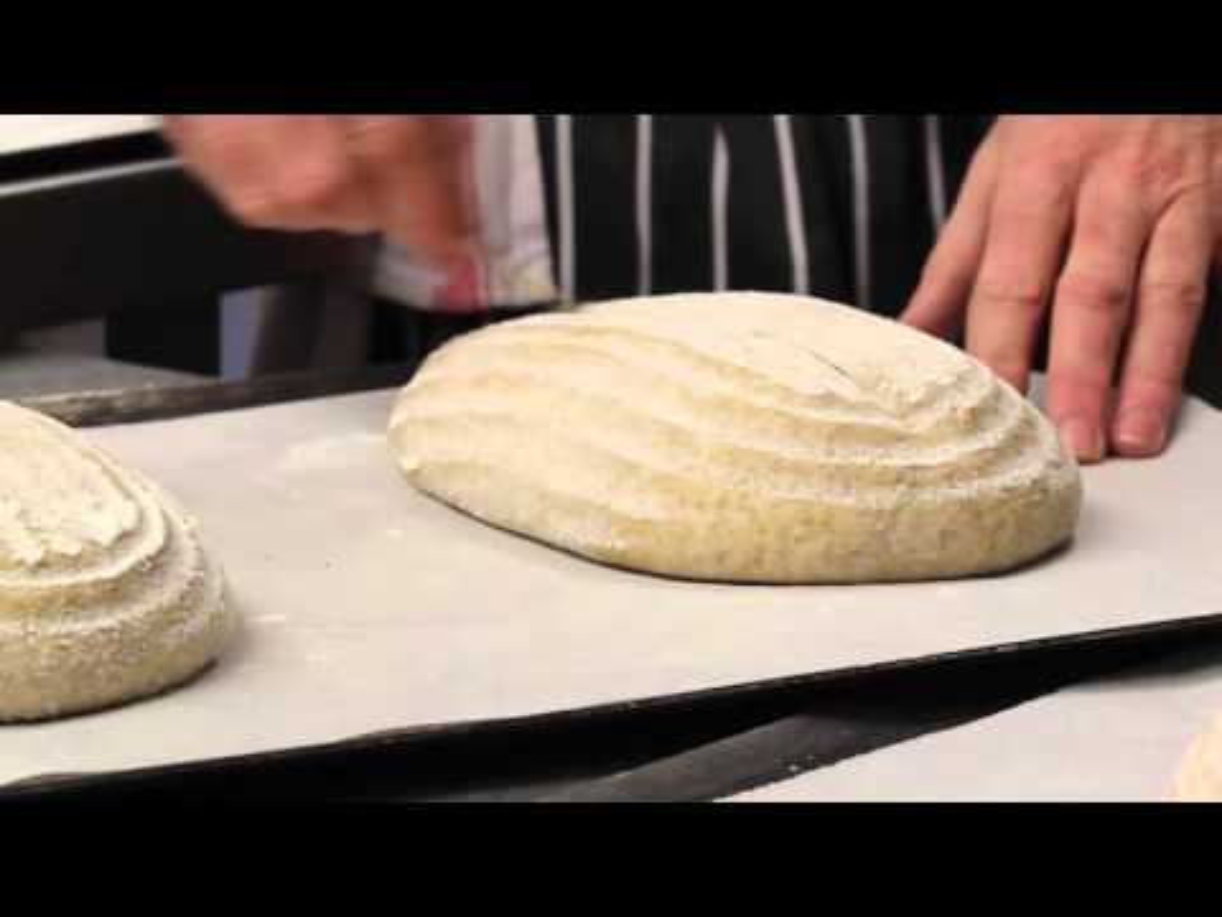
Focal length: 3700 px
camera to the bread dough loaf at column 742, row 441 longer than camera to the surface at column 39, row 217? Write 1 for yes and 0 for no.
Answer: 0
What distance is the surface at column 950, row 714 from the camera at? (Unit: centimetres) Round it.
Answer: 118 centimetres
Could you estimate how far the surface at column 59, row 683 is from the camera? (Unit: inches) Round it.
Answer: 45 inches
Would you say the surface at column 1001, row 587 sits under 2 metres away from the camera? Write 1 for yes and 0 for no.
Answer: 1
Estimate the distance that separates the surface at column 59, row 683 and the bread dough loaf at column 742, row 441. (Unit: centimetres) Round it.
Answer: 26 centimetres
